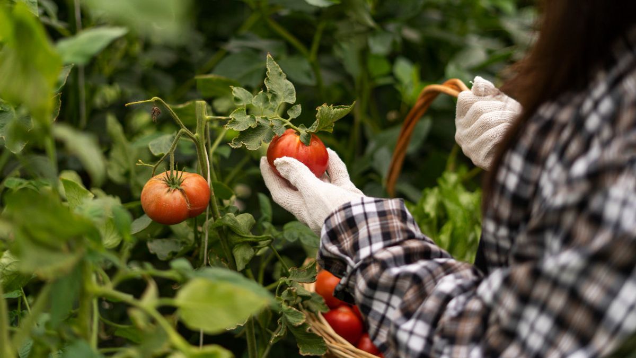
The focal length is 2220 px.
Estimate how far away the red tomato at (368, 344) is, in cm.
282.1
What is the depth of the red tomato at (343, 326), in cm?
280.9
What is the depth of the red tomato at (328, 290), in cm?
285.2
